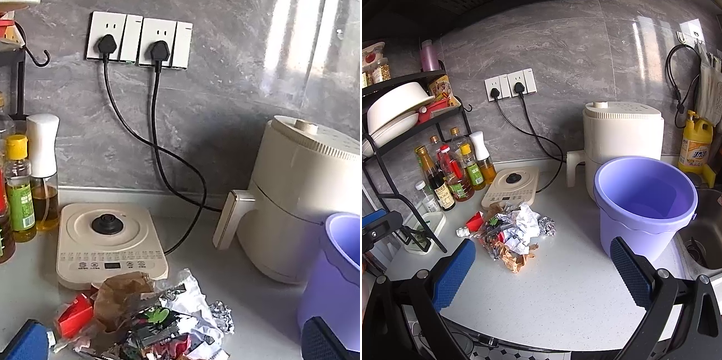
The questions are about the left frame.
The camera sees the surface at (154, 178) at a depth of 63 centimeters.
Along the camera's viewing axis, the cream induction hob at (110, 248) is 49 centimeters out.
Seen from the camera, the surface at (65, 210) lies at a depth of 57 centimeters.
In this image, the depth of the surface at (63, 229) is roughly 51 centimeters.
In the real scene, the surface at (320, 29) and the cream induction hob at (110, 248) are separated by 58 centimeters, point to point.
From the camera's viewpoint, the farther of the surface at (62, 214) and the surface at (334, 196) is the surface at (62, 214).
